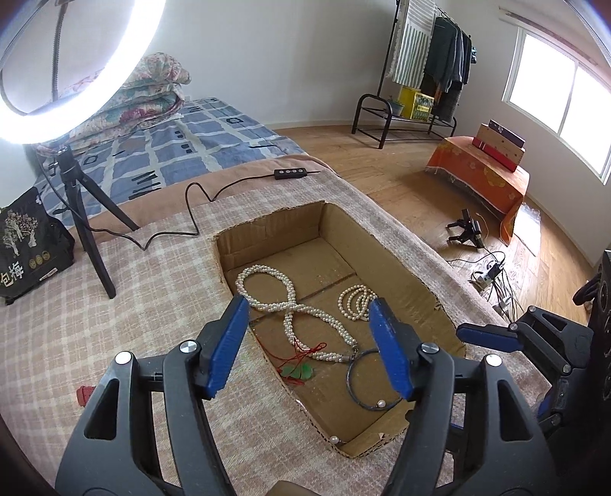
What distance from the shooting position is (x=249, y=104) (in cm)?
135.0

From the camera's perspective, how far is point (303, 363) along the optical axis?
20.8 centimetres

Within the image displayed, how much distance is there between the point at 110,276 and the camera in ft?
0.787

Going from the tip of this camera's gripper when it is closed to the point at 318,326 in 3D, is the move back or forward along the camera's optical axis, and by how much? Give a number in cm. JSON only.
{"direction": "forward", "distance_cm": 11.0}

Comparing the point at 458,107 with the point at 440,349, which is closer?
the point at 440,349

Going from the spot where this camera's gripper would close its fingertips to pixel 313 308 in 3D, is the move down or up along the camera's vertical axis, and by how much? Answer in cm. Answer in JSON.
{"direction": "down", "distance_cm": 3.9}

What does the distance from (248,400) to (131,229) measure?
30.9cm

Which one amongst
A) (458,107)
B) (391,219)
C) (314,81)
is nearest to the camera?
(391,219)

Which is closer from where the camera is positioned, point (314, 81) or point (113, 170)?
point (113, 170)

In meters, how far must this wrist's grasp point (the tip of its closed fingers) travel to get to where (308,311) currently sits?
0.123

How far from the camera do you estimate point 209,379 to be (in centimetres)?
6.2

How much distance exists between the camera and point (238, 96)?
1.268 metres

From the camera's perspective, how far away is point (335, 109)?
5.728 feet

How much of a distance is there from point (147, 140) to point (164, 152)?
18.2 centimetres

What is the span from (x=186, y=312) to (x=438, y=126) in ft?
10.619

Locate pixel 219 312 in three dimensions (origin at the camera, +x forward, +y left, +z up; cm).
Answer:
(24.1, 9.8, -8.0)

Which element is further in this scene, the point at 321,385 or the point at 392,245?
the point at 392,245

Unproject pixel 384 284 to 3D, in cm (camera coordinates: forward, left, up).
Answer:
(26.6, -9.2, -5.1)

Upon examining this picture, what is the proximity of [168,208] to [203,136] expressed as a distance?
41.0 centimetres

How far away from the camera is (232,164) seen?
1.680 feet

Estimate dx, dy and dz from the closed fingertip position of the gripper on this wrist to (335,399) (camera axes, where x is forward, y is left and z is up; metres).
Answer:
(0.053, -0.027, -0.115)

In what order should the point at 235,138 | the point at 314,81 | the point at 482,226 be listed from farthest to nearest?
the point at 314,81 → the point at 482,226 → the point at 235,138

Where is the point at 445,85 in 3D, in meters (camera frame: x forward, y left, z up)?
(1.404, -1.166, 1.310)

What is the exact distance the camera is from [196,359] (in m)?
0.068

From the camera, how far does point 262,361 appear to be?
0.208m

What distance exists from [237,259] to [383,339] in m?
0.222

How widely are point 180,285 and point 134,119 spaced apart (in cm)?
84.1
